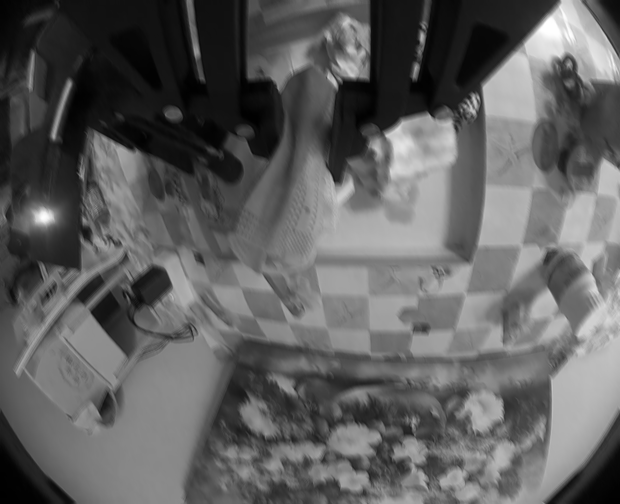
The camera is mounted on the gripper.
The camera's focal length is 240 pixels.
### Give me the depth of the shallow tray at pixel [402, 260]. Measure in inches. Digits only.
8.5

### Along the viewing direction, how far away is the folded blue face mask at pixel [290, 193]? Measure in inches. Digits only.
3.3

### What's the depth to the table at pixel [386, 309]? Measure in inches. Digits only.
10.9

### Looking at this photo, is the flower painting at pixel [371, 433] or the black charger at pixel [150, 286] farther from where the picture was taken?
black charger

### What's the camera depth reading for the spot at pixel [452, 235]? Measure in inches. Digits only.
8.0

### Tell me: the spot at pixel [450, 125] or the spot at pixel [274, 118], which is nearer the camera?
spot at pixel [274, 118]

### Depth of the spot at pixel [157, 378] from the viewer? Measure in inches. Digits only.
16.8

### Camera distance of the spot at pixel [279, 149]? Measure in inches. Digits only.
3.3

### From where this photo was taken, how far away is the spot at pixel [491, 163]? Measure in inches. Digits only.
6.4

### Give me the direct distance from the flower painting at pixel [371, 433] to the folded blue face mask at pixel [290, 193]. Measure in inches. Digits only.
13.9

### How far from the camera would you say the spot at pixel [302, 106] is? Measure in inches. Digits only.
3.4

